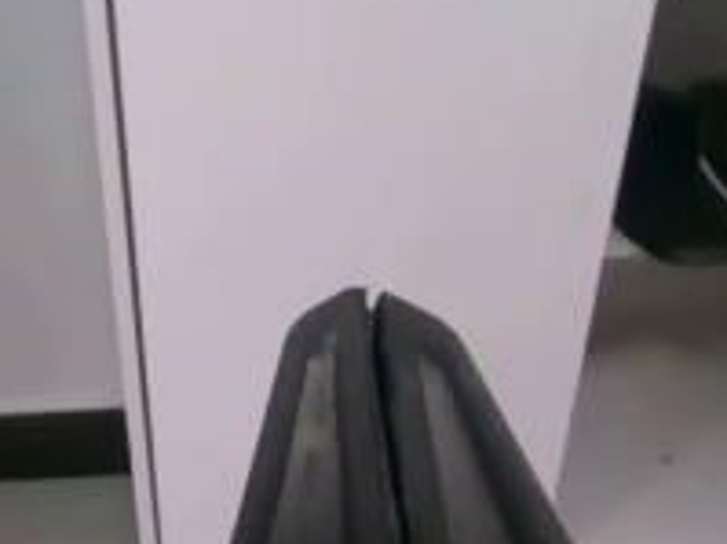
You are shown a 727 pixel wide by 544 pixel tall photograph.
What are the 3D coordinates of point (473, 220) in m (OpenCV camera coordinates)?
(0.050, -0.024, 0.597)

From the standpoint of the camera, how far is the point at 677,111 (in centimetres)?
80.0

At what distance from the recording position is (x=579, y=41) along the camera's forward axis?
551 mm

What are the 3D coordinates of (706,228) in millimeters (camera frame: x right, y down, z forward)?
(193, -23, 712)

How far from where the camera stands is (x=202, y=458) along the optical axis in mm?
660

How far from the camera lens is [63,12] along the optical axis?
781 mm

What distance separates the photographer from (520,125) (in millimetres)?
571

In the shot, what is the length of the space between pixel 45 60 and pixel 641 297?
487mm

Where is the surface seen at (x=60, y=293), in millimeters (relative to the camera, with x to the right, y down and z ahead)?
(-235, 17, 906)

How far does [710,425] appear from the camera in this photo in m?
0.88

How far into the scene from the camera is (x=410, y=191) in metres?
0.58

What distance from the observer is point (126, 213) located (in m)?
0.56

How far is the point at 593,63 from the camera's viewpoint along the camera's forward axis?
0.56 meters
